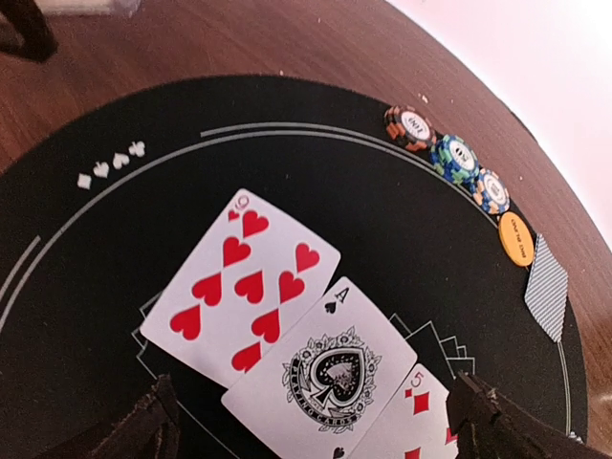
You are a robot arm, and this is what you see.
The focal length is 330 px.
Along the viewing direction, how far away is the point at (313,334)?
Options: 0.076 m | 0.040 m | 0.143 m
0.143 m
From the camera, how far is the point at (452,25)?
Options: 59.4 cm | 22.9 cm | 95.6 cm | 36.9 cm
36.9 cm
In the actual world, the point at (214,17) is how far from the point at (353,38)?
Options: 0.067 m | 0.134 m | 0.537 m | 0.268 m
0.134 m
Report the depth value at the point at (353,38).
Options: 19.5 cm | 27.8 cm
27.8 cm
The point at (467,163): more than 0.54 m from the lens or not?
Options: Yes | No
No
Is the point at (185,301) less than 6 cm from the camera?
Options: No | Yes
No
